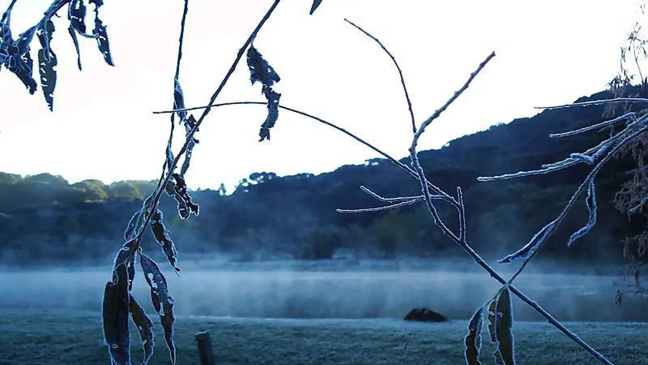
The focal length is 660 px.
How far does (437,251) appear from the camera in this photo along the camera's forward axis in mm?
10047

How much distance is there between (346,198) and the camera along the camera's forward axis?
8336mm

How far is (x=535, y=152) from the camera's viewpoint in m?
7.90

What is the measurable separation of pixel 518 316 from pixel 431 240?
8.65 ft

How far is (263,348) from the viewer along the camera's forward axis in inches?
185

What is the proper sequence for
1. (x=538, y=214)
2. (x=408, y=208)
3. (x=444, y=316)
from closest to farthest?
1. (x=444, y=316)
2. (x=538, y=214)
3. (x=408, y=208)

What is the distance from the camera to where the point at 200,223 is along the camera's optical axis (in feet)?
36.5

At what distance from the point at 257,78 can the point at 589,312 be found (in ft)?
24.7

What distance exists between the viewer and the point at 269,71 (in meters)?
0.33

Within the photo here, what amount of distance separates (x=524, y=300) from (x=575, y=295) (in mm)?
8293

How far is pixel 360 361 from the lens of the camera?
4.20 meters

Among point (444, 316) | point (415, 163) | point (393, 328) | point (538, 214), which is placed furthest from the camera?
point (538, 214)

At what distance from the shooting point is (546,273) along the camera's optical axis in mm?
8812

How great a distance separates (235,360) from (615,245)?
209 inches

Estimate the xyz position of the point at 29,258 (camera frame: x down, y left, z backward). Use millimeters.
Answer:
(1335, 5214, -11641)

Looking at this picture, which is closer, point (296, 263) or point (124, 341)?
point (124, 341)

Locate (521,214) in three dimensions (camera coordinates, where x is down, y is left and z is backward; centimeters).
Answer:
(40, -246, -820)

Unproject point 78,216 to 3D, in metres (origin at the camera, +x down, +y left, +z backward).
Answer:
(0.59, 4.23, -11.33)

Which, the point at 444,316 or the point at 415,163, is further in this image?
the point at 444,316

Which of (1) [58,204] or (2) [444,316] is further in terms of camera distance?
(1) [58,204]

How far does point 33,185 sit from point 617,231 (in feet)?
30.1

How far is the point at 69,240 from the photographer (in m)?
11.6

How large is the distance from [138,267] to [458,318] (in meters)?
4.44
